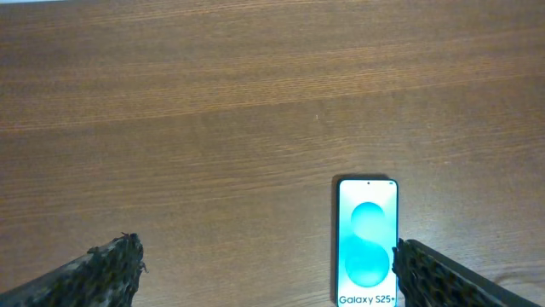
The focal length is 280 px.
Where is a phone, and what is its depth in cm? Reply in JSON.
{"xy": [366, 195], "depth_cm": 34.0}
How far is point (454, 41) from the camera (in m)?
0.369
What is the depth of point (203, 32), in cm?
33.9
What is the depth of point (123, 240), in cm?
8.7
